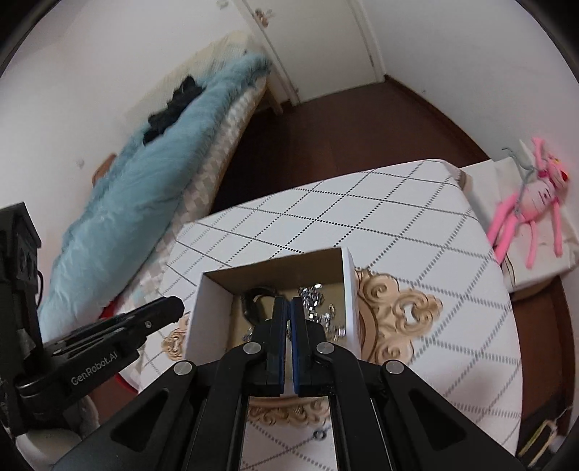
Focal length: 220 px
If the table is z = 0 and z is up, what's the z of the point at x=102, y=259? 12.1 cm.
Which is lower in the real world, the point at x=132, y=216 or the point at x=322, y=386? The point at x=132, y=216.
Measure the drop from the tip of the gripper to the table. 12.4 cm.
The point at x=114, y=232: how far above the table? 12.6 cm.
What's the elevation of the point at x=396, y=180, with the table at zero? 0.0 cm.
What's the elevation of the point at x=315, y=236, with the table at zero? 0.0 cm.
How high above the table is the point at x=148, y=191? 11.3 cm.
